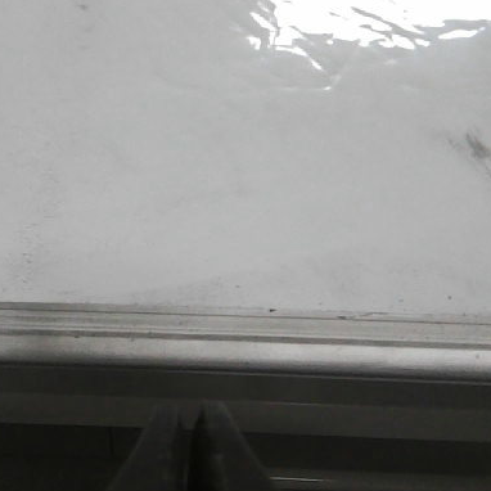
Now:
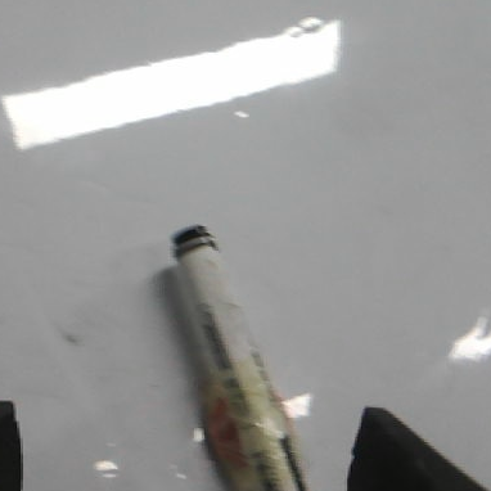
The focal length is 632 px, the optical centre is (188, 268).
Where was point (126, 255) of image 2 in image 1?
out of view
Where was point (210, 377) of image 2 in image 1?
out of view
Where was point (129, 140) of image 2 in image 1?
out of view
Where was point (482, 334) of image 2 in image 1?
out of view
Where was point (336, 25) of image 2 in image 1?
out of view
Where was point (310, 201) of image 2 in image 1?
out of view
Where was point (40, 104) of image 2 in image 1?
out of view
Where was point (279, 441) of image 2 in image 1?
out of view
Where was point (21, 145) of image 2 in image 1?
out of view
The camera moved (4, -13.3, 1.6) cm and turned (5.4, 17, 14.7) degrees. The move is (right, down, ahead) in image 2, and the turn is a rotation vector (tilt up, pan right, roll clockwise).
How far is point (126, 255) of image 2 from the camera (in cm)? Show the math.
Match in image 1: out of view, so can't triangulate
Depth by eye ≈ 24.2 cm
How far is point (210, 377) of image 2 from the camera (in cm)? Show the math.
Match in image 1: out of view, so can't triangulate
Depth by eye ≈ 23.2 cm
